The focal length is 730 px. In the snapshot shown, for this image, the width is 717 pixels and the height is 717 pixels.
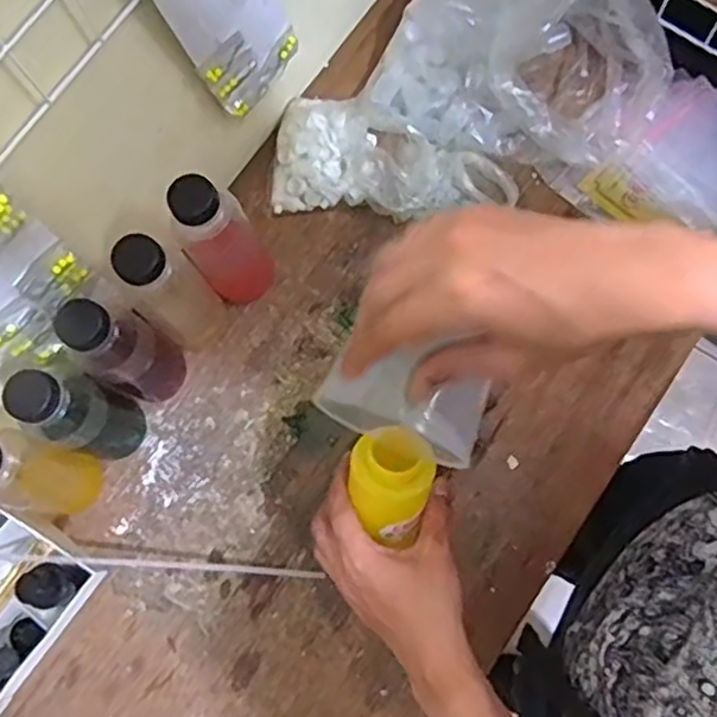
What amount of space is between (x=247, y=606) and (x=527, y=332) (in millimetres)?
482

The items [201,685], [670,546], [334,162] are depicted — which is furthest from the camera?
[334,162]

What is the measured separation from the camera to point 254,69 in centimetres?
66.6

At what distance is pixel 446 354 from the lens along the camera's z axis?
0.366 meters

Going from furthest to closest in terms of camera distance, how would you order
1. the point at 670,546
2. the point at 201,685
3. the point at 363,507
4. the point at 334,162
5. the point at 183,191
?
the point at 334,162
the point at 201,685
the point at 183,191
the point at 363,507
the point at 670,546

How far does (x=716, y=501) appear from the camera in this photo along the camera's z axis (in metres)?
0.491

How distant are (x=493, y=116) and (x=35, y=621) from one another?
676 millimetres

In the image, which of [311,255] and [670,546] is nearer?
[670,546]

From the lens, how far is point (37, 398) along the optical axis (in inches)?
22.55

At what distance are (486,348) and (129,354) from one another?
0.371m

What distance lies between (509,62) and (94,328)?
0.450m

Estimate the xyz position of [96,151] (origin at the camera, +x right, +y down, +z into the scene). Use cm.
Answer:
(-23.2, -18.4, 64.8)

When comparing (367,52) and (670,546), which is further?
(367,52)

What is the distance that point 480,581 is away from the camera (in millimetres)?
687

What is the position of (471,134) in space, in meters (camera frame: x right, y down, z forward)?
(0.118, -0.233, 0.761)

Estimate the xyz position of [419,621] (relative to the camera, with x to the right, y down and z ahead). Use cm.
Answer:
(4.1, 17.6, 48.9)

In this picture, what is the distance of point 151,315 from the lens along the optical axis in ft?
2.173

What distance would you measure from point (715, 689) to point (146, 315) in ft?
1.697

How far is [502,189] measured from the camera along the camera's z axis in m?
0.771

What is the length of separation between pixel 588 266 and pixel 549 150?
46.0 cm

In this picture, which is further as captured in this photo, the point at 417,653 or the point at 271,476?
the point at 271,476

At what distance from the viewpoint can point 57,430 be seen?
613mm

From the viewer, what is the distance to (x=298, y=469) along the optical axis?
0.731 metres
